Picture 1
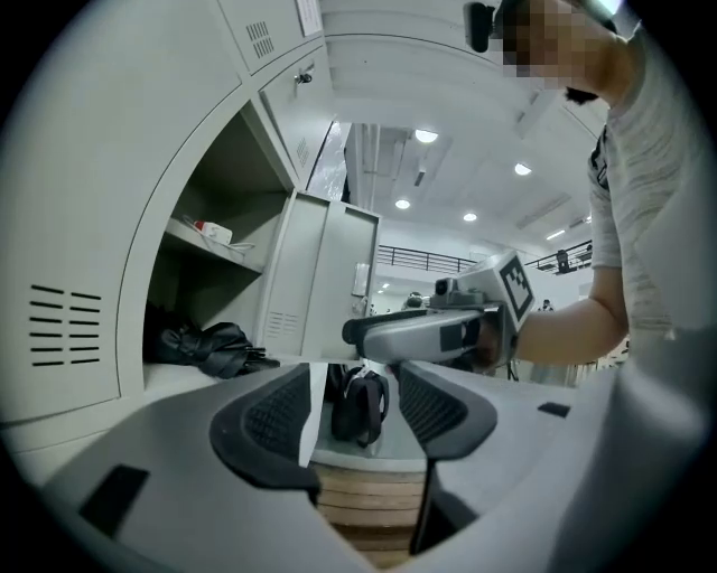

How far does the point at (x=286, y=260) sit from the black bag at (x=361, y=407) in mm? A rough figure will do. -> 896 millimetres.
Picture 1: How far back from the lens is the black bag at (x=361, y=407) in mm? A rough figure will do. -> 833 millimetres.
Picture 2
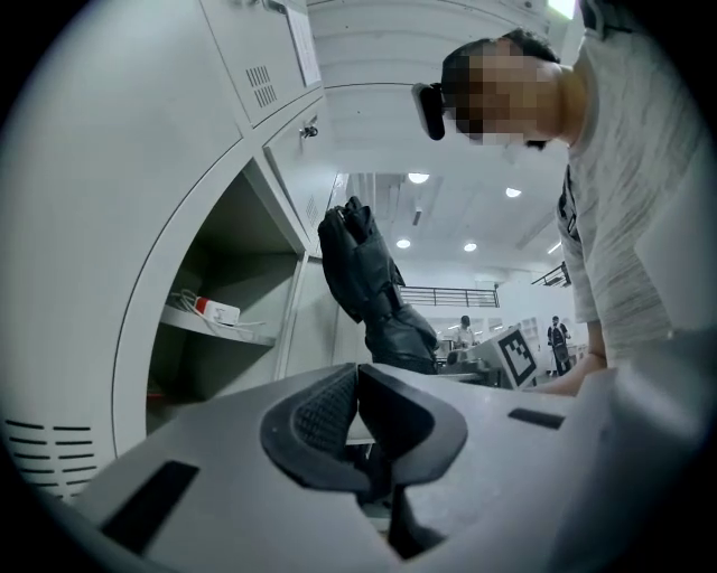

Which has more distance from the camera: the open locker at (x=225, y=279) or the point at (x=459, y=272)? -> The point at (x=459, y=272).
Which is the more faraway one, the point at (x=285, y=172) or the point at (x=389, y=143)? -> The point at (x=389, y=143).
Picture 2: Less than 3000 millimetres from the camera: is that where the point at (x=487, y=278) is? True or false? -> False.
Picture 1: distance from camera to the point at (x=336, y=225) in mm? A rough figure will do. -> 426 millimetres.
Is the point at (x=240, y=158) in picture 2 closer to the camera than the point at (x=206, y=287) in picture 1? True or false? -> True.
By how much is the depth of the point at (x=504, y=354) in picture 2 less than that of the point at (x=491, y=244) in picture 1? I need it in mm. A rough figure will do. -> 5650 millimetres.
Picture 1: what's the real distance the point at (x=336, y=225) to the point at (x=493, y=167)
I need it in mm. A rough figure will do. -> 5073 millimetres.
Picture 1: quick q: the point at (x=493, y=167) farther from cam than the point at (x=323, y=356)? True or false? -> True.
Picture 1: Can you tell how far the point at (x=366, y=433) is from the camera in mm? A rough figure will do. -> 810 millimetres.
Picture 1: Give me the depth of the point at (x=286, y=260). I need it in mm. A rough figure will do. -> 386 millimetres.
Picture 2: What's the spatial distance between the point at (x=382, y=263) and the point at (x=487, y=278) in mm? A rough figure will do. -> 7640 millimetres.
